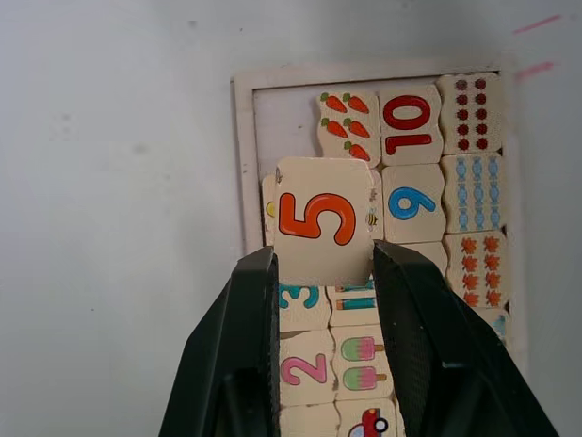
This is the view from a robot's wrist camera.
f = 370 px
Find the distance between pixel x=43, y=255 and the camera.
6.9 inches.
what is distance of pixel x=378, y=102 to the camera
6.6 inches.
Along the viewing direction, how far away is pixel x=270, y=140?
6.7 inches.
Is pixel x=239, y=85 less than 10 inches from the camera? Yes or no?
Yes.
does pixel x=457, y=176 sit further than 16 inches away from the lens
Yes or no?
No.
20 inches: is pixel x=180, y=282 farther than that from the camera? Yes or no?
No.
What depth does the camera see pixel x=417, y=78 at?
6.6 inches.
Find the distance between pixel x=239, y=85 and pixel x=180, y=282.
3.8 inches.
